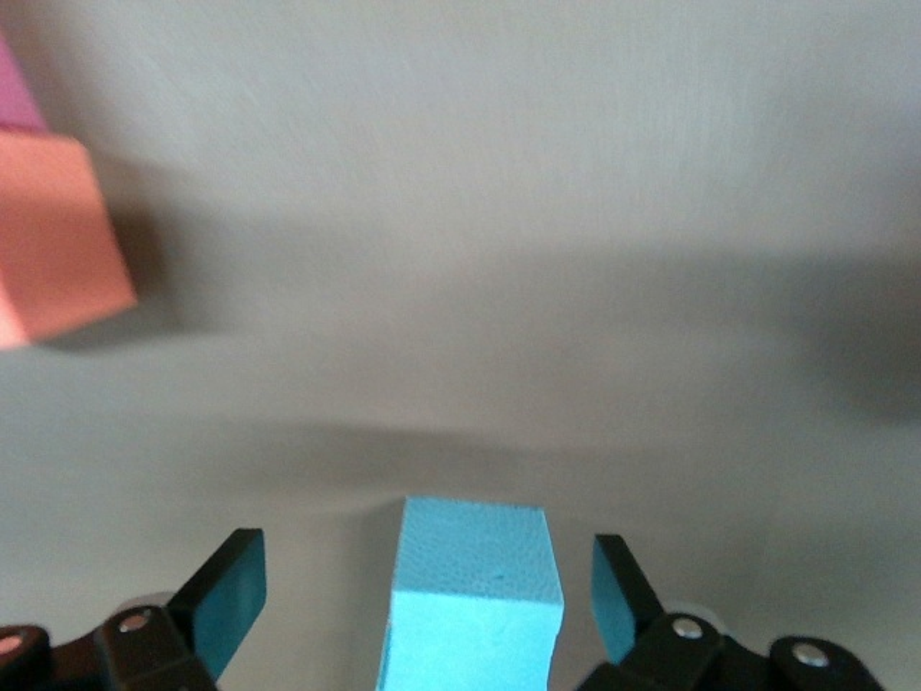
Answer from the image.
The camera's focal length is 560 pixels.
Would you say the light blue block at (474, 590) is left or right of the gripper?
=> right
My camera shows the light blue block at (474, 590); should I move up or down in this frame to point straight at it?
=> down
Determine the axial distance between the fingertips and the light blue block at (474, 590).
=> 2.5 centimetres
